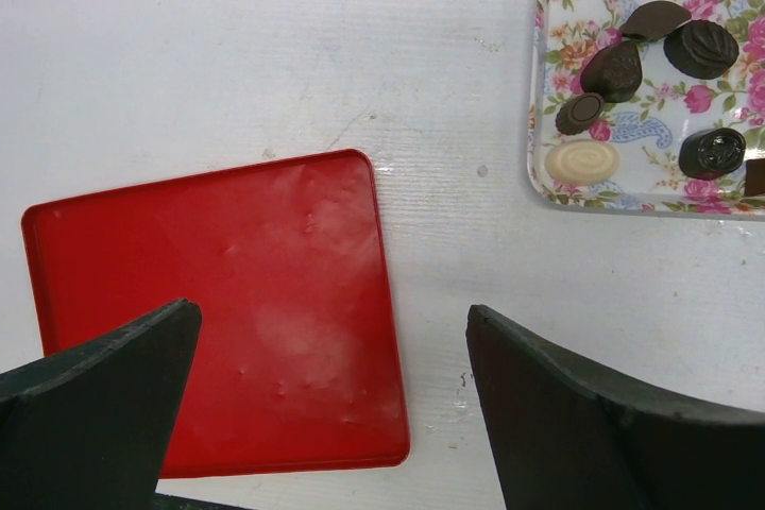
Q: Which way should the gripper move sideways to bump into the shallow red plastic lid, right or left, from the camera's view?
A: left
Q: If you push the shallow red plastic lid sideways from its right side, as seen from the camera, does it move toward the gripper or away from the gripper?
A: away from the gripper
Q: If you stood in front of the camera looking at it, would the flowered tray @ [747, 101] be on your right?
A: no
